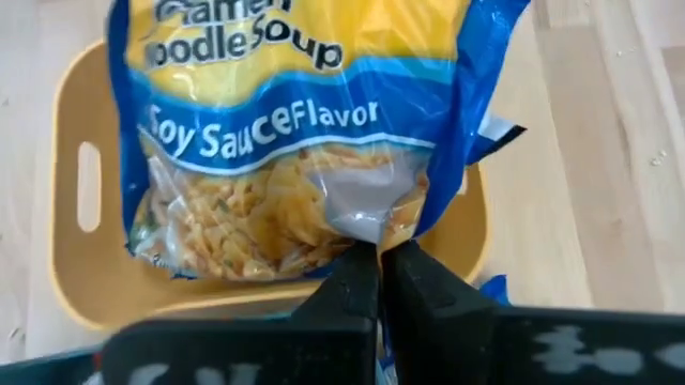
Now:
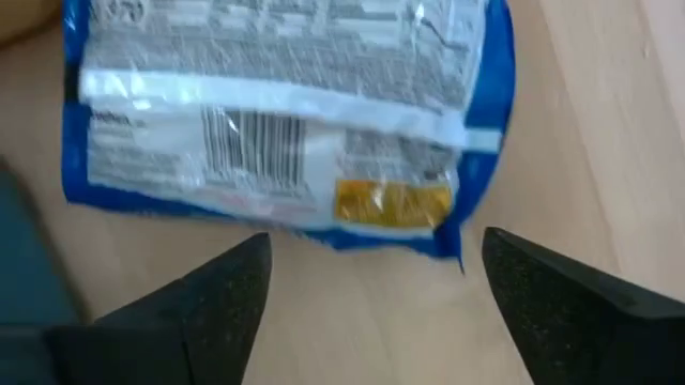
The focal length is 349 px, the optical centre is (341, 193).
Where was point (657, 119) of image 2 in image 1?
out of view
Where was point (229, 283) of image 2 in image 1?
on the gripper
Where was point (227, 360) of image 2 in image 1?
on the gripper
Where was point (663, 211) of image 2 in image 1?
out of view
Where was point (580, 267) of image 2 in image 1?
on the gripper
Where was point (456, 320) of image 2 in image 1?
out of view
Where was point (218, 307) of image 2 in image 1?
on the gripper
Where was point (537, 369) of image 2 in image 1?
on the gripper
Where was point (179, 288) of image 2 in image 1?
on the gripper
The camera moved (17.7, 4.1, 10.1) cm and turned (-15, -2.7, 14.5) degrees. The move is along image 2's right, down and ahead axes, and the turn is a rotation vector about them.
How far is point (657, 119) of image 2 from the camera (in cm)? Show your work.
Same point in image 1: out of view, so can't triangulate
Depth ≈ 12.6 cm
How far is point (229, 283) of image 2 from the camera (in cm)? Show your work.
Same point in image 1: it moves with the camera, so can't triangulate
Depth ≈ 7.7 cm
